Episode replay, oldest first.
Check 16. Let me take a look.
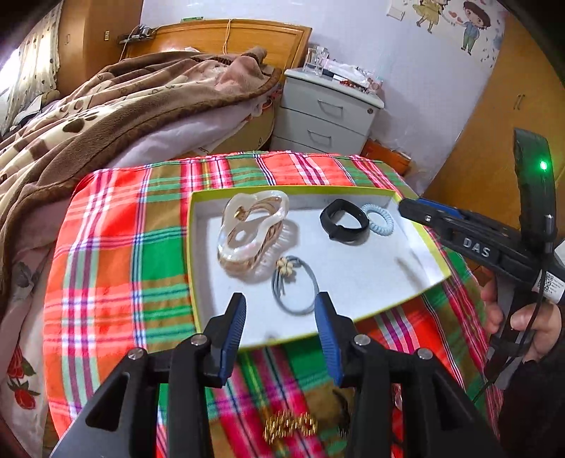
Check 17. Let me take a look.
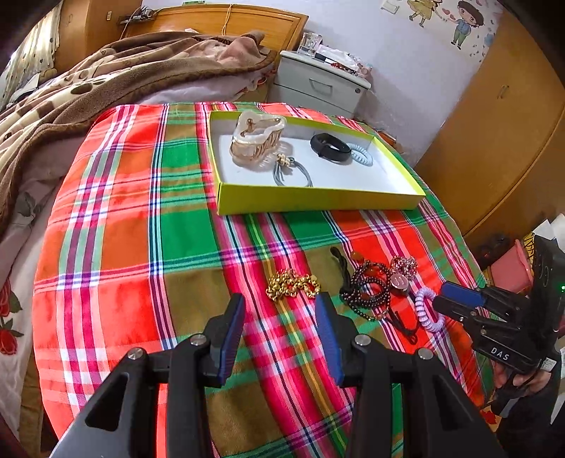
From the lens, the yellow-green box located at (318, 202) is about 7.8 inches away.
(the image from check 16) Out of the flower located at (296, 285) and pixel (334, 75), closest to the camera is the flower located at (296, 285).
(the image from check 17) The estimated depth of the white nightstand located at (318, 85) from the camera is 28.9 inches.
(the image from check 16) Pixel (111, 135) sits 11.8 inches from the camera.
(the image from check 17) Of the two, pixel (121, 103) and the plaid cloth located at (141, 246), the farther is pixel (121, 103).
